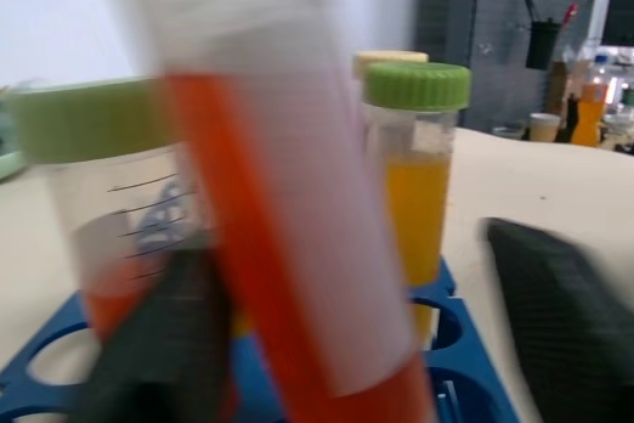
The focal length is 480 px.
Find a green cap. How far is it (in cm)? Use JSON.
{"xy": [397, 85], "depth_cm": 14.7}
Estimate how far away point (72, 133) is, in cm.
8.3
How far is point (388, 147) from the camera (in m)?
0.157
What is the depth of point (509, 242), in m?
0.087
